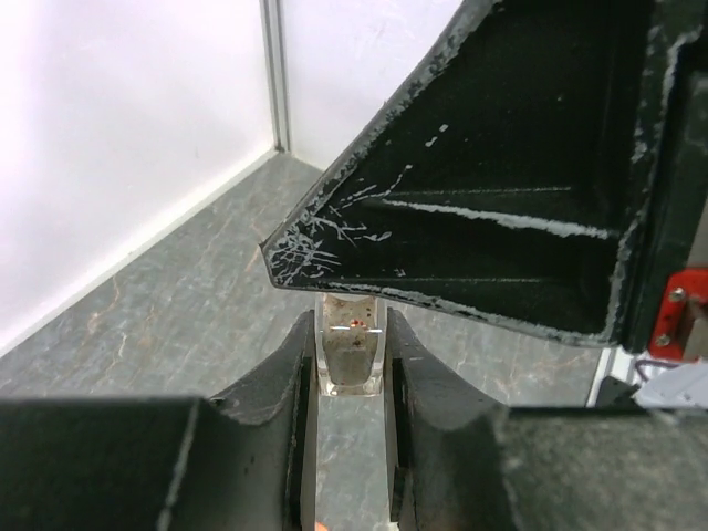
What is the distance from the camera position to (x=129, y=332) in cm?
62.7

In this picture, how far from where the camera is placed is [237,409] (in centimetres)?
7.4

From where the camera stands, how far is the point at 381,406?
0.577 metres

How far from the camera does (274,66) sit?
834 millimetres

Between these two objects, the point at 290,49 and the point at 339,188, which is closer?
the point at 339,188

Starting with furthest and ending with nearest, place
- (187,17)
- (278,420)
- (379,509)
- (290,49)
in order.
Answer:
1. (290,49)
2. (187,17)
3. (379,509)
4. (278,420)

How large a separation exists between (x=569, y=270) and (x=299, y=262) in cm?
6.2

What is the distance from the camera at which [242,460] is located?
0.165 ft

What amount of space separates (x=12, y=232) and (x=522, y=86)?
2.262 feet

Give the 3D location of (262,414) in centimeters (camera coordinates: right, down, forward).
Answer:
(-1.6, 2.5, 7.2)

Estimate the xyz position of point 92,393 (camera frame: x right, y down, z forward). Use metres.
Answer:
(-0.353, 0.166, 0.564)

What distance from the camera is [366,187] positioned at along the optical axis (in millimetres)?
94

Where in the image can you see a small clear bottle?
(352, 356)

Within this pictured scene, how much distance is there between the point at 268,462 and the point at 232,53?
2.705 ft

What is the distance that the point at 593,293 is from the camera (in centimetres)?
8.8

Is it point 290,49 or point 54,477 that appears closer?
point 54,477

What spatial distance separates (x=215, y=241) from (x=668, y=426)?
0.772 m

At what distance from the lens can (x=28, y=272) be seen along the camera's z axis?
602 millimetres
